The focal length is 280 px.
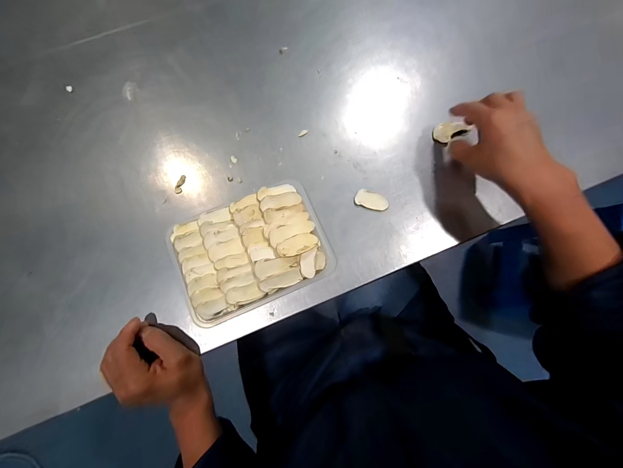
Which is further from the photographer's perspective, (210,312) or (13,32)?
(13,32)

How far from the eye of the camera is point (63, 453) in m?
0.93

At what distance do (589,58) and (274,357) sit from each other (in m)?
0.69

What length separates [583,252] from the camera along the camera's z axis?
0.27 metres

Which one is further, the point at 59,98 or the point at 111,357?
the point at 59,98

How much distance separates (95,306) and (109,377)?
10.3cm

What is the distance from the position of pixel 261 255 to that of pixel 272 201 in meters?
0.07

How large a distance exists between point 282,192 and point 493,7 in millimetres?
459

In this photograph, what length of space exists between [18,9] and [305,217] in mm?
580

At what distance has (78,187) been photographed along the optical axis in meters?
0.39

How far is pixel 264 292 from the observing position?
332 millimetres

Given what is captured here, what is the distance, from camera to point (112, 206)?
15.45 inches

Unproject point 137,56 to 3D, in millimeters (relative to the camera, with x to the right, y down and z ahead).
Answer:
(-269, -274, 429)

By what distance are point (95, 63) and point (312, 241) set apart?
0.43 meters

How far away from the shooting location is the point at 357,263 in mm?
364

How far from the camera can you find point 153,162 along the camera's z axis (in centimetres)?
41.8

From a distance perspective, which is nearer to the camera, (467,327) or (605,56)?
(605,56)

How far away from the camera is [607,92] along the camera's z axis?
16.42 inches

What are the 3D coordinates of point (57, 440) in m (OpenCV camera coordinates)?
(-0.836, 0.677, 0.914)

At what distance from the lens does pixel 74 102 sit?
41.0 centimetres

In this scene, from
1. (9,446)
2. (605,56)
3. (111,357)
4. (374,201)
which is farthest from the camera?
(9,446)

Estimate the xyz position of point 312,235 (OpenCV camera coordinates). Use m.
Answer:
(0.001, 0.002, 0.343)

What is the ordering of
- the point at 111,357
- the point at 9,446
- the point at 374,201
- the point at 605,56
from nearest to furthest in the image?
1. the point at 111,357
2. the point at 374,201
3. the point at 605,56
4. the point at 9,446
